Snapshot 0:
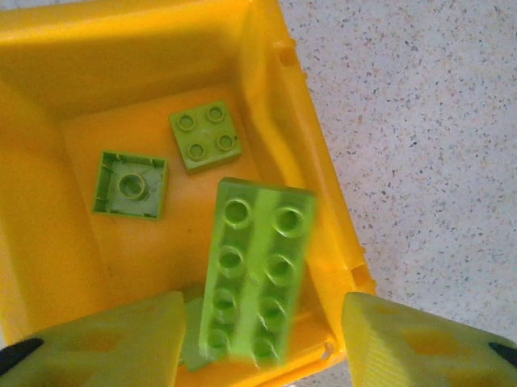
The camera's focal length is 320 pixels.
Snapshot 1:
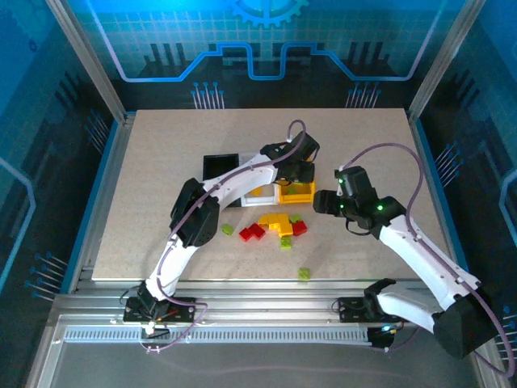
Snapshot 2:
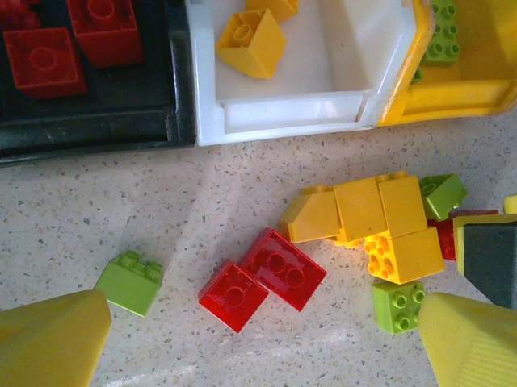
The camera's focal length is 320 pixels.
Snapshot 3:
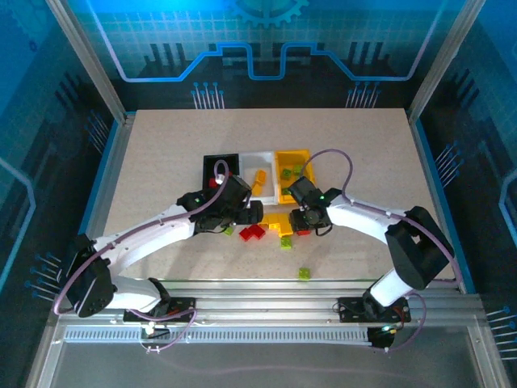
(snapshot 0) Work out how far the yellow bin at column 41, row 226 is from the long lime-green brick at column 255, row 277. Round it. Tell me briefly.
approx 9 cm

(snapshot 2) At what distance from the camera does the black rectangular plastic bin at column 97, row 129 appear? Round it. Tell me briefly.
17 cm.

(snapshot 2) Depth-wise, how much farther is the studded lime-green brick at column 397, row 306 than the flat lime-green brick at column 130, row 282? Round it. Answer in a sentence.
It's 5 cm deeper.

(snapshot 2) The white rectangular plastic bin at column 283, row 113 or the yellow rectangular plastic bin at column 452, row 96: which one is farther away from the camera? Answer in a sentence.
The more distant is the yellow rectangular plastic bin.

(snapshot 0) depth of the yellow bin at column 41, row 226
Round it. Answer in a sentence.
The yellow bin at column 41, row 226 sits about 12 cm away.

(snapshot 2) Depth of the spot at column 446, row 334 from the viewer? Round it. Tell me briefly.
8 cm from the camera.

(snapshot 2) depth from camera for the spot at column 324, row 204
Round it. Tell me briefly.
Maybe 20 cm.

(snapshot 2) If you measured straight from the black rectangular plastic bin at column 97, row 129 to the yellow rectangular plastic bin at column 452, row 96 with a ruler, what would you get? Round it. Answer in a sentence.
The distance is about 23 cm.

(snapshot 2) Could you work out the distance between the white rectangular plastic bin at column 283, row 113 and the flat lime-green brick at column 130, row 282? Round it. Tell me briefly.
About 13 cm.

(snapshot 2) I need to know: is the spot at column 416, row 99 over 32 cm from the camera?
no

